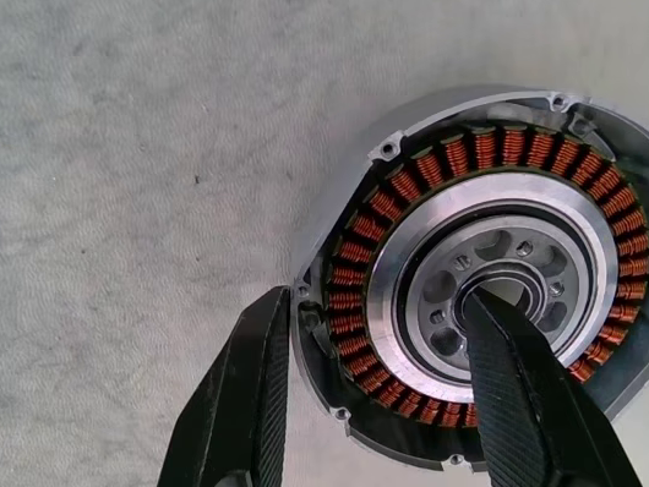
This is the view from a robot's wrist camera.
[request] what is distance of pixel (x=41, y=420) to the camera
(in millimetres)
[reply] 122 millimetres.
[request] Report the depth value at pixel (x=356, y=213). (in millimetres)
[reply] 101 millimetres.
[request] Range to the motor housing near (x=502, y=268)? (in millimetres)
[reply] 106 millimetres.
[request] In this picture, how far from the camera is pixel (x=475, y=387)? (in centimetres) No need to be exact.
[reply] 9 centimetres.
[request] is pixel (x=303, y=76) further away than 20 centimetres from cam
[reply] No.
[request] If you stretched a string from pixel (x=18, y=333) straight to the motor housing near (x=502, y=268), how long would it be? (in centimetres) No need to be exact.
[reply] 11 centimetres.
